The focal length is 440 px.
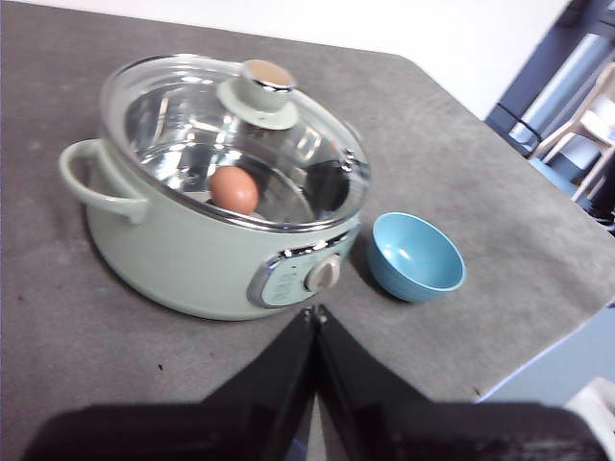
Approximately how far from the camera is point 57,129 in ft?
1.633

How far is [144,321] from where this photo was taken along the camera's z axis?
1.227 feet

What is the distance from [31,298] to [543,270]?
668mm

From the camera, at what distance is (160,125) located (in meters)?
0.411

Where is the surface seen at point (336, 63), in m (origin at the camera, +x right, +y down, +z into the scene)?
(0.048, -0.368, 0.959)

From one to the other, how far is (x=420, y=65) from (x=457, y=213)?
2.366 feet

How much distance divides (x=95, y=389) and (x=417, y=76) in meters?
1.029

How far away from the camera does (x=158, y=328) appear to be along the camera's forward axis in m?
0.374

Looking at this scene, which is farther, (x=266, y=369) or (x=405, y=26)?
(x=405, y=26)

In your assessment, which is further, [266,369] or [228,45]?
[228,45]

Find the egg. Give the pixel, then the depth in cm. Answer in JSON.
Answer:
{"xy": [233, 188], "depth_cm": 42.0}

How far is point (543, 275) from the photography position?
66.8cm

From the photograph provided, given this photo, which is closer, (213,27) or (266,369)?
(266,369)

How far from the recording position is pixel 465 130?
38.27 inches

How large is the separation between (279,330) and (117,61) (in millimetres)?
478

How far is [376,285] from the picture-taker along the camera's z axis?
1.684 feet

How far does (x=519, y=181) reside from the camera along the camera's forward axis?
0.881 metres

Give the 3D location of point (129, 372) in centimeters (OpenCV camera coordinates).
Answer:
(-14.4, 11.0, 34.0)
